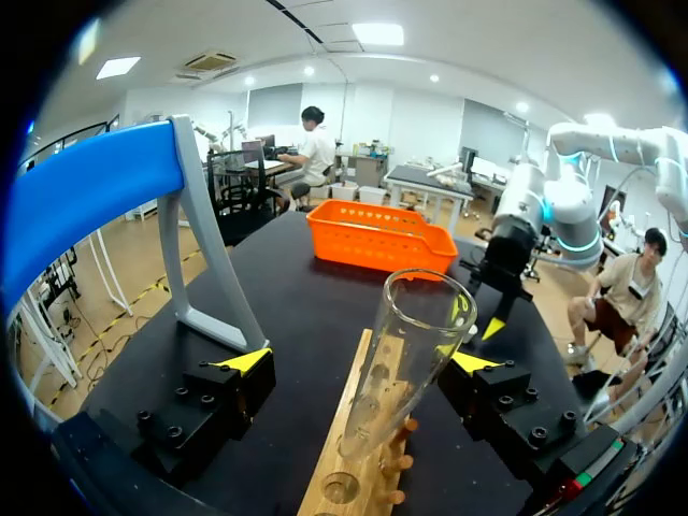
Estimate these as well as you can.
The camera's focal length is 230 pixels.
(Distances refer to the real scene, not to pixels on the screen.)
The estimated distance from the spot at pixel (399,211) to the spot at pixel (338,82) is 5.4 m.
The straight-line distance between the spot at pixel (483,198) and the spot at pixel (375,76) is 3.6 m.
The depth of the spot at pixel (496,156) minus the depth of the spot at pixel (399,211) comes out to 3.6 m.
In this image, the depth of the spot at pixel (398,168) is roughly 2.3 m.
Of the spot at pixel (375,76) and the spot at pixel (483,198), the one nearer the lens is the spot at pixel (375,76).
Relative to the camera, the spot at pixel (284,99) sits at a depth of 4.3 m.
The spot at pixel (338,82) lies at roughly 3.9 m from the camera.
